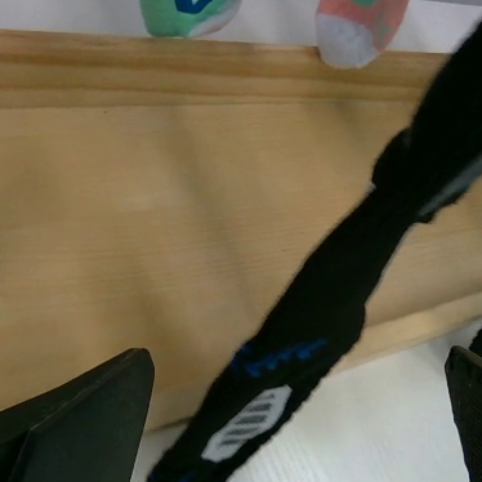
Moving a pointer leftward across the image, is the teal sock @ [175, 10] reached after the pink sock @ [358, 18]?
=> yes
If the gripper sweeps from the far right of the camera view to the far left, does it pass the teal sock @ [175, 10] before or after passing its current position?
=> after
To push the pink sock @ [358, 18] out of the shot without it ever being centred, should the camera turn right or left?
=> left
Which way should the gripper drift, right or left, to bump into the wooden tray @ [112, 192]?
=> left
